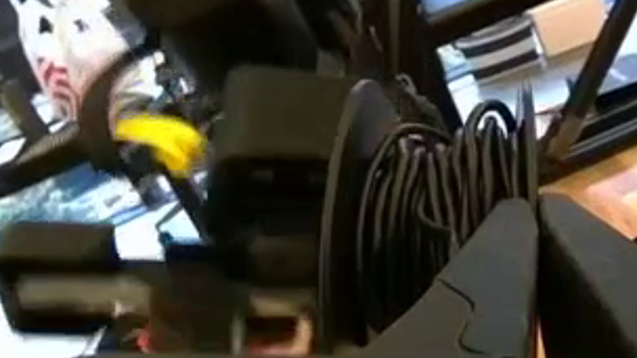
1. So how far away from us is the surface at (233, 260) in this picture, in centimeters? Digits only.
24.4
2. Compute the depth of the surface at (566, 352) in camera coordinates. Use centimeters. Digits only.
7.9
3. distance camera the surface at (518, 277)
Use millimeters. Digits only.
73
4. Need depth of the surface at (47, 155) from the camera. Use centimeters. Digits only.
197.5
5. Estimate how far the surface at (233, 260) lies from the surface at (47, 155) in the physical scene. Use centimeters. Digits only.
186.1
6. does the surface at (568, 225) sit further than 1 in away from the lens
yes
